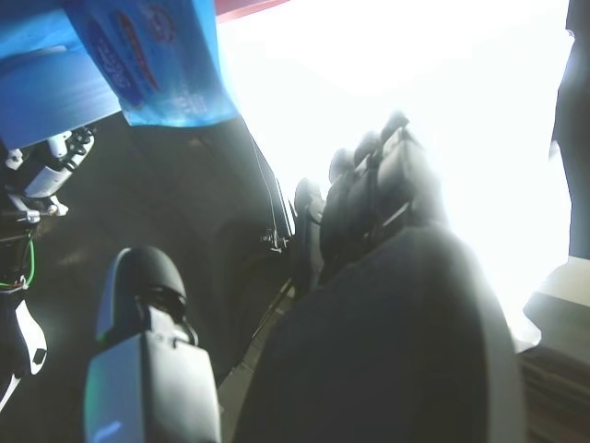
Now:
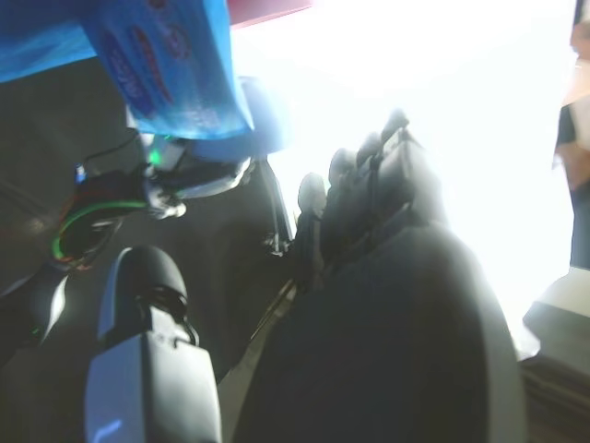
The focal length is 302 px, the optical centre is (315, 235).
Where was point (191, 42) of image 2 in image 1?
[175, 25]
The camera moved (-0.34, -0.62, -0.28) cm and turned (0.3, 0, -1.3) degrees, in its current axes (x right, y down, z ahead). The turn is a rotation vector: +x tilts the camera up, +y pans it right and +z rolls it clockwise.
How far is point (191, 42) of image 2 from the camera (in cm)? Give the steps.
Same point in image 1: (175, 25)
Lens distortion: small
Corrected for the turn = (175, 25) rotated by (-0.3, 0, 1.3) degrees = (180, 24)
Parallax in y = 24 − 42 = -18 px
Pixels from centre = 24 − 235 = -211 px
Depth = (focal length × move down − pixels from centre × move ahead) / parallax = (302 × (-0.62) − (-211) × (-0.28)) / (-18) = (-187.24 − 59.08) / (-18) = -246.32 / (-18) = 13.7 cm
